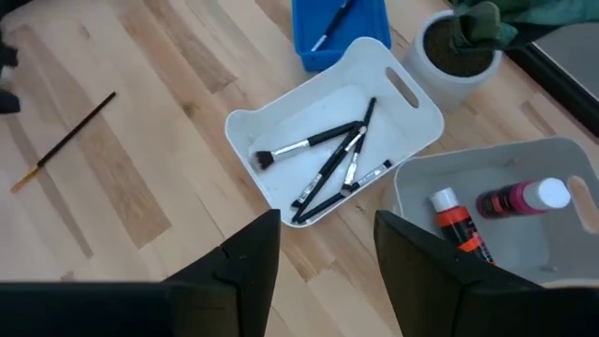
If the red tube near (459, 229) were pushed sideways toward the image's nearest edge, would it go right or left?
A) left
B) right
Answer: B
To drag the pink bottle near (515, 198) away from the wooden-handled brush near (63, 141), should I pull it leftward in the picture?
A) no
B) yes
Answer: A
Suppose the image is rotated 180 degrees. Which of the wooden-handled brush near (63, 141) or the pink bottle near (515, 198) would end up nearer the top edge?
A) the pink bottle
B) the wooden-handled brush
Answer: A
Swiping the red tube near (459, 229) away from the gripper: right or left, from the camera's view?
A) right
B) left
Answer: A
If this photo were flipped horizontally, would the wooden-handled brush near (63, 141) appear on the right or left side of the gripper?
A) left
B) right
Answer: B
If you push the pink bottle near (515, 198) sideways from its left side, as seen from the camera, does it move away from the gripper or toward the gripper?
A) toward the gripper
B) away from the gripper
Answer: B
